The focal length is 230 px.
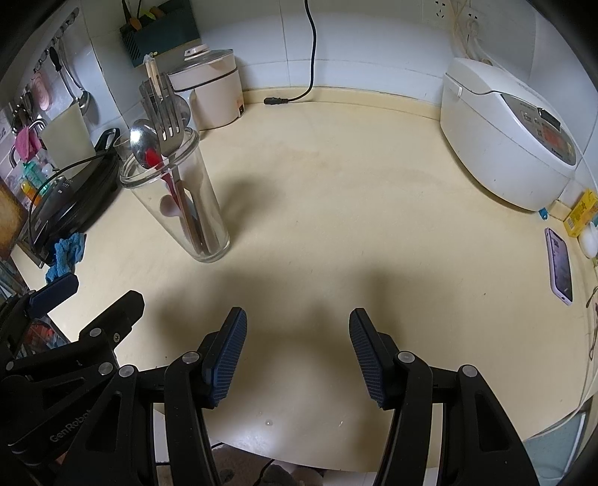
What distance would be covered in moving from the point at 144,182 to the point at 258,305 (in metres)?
0.174

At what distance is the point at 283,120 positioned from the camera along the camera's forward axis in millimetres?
483

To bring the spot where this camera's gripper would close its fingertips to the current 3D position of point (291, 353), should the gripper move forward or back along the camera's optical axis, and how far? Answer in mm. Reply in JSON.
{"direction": "forward", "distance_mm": 93}

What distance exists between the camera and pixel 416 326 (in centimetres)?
21.9

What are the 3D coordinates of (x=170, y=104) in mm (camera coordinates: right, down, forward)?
(-105, -127, 144)

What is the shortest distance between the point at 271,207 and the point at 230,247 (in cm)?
8.3

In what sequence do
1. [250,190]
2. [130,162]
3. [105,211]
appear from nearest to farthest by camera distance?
[130,162]
[250,190]
[105,211]

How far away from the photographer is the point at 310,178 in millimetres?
355

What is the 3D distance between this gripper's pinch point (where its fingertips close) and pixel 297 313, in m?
0.119

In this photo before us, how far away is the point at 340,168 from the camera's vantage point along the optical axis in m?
0.362

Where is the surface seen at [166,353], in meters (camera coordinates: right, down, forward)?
(-0.156, 0.120, 0.230)

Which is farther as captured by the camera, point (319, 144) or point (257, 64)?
point (257, 64)

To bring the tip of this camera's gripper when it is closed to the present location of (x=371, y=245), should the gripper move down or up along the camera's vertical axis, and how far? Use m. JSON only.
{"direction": "up", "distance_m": 0.047}

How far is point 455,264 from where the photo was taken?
0.248 meters

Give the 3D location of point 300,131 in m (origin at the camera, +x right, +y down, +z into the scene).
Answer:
(0.012, -0.263, 0.444)

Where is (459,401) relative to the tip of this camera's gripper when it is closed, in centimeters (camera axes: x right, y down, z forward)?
(5.4, 1.3, -7.9)

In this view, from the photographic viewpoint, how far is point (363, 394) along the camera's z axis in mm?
190

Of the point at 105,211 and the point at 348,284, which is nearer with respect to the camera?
the point at 348,284

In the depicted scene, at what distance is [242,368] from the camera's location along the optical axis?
0.217 meters

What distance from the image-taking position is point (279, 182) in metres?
0.358

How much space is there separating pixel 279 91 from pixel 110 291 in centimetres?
61.8

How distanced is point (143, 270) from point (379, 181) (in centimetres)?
39.5

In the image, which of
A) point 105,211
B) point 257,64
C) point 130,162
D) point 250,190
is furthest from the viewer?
point 257,64

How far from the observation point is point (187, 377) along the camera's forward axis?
65 mm

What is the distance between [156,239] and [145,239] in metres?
0.028

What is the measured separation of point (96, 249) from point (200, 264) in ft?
0.931
